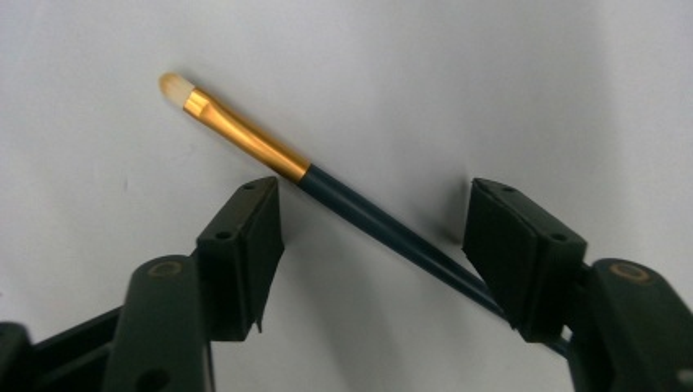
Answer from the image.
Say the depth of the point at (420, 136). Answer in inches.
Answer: 4.0
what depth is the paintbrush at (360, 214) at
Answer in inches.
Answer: 3.9
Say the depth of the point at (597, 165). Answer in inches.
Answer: 4.2
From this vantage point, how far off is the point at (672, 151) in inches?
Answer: 4.2
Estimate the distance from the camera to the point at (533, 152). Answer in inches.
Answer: 4.1
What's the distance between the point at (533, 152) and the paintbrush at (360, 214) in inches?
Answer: 2.1
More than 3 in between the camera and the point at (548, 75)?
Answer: Yes.
